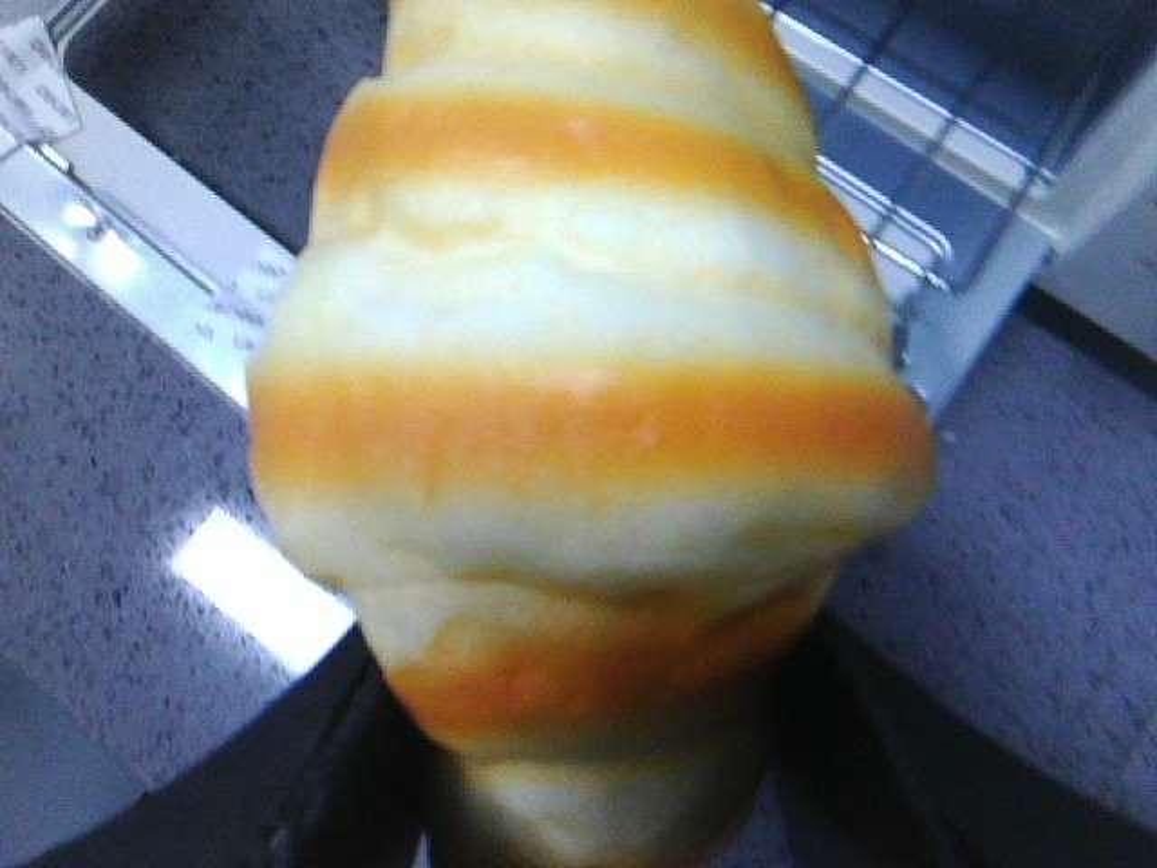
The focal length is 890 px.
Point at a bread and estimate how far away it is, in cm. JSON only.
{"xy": [584, 416], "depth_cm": 6.8}
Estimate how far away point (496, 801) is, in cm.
9.1
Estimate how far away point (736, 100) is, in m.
0.086
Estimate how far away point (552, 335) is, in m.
0.070
